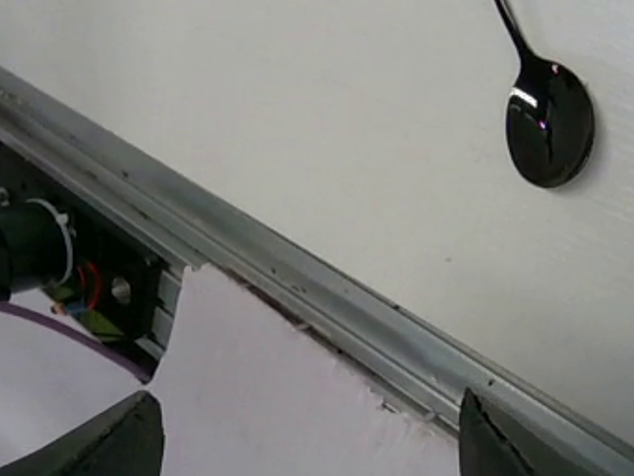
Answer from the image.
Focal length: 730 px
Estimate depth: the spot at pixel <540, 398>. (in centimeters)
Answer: 34.1cm
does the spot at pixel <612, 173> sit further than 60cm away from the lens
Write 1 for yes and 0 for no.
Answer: 0
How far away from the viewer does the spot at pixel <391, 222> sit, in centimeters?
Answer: 37.6cm
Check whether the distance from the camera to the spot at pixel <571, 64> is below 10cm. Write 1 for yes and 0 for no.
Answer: 0
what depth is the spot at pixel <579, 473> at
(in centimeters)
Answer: 9.7cm
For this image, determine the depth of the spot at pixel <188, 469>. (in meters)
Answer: 0.526m
